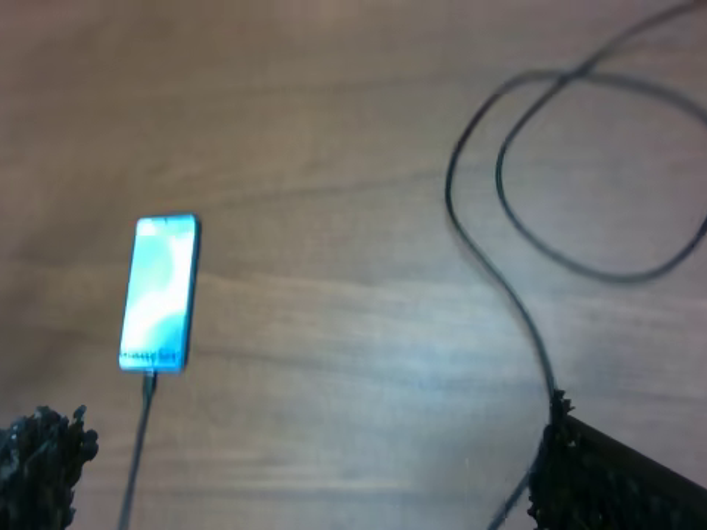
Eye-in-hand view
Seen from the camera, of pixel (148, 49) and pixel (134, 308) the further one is pixel (148, 49).
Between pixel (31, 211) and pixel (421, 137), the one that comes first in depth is pixel (421, 137).
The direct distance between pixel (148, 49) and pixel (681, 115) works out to 22.3 in.
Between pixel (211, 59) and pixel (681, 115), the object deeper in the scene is pixel (211, 59).
